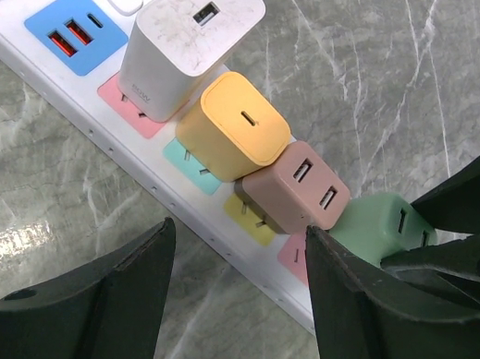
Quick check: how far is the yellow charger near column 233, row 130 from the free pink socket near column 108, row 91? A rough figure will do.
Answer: 68 mm.
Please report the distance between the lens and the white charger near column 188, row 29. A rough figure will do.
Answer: 137 mm.
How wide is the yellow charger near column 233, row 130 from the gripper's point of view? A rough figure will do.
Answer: 40 mm.
